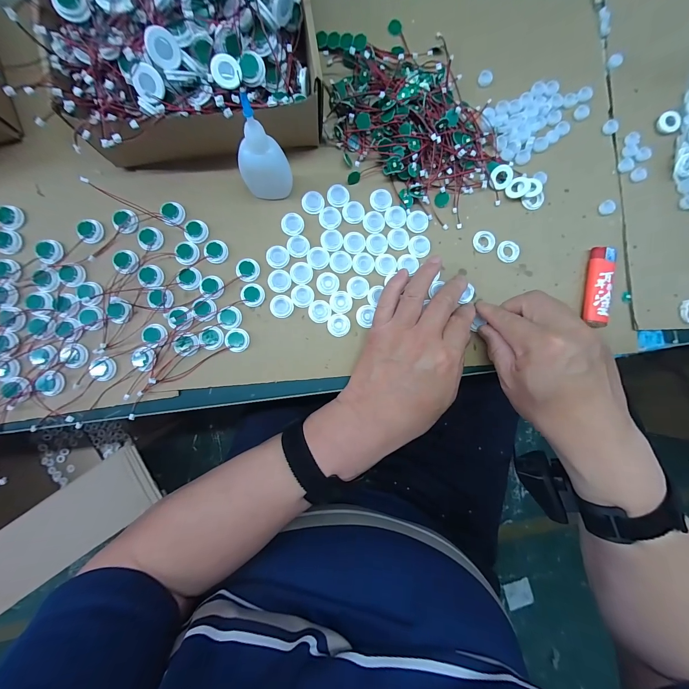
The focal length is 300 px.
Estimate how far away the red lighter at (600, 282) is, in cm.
31.5
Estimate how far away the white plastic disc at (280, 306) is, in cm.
29.7
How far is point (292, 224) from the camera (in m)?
0.30
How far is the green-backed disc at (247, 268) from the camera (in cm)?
29.5
